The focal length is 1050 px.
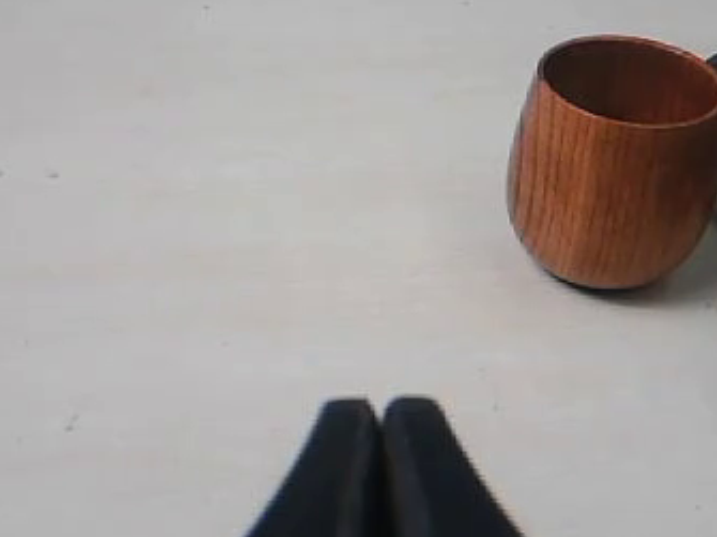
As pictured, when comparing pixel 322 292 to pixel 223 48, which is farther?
pixel 223 48

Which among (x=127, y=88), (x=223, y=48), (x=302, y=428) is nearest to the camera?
(x=302, y=428)

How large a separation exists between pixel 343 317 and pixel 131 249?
0.290 ft

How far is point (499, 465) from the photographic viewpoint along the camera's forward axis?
1.069ft

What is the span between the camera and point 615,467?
327mm

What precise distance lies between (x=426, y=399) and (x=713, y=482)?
0.092 meters

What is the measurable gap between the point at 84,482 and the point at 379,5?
0.339 meters

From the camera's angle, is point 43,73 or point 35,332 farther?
point 43,73

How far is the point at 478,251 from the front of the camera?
0.406m

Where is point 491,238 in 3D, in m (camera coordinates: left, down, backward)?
(-0.052, -0.012, -0.412)

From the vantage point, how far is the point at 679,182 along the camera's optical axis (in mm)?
349

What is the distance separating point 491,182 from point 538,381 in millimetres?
115

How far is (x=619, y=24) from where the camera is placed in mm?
560

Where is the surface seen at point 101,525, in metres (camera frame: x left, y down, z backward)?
(0.072, 0.072, -0.305)

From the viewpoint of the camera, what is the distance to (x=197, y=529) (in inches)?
12.01

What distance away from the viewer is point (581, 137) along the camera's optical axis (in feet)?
1.129

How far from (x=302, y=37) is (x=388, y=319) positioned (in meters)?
0.216

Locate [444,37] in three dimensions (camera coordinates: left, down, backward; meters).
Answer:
(-0.045, -0.120, -0.542)

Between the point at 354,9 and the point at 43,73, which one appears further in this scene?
the point at 354,9

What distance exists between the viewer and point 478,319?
0.376 metres

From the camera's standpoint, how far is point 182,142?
1.500ft

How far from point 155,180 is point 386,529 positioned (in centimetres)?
35.5

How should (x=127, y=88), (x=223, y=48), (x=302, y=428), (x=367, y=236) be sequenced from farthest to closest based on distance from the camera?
(x=223, y=48) > (x=127, y=88) > (x=367, y=236) > (x=302, y=428)
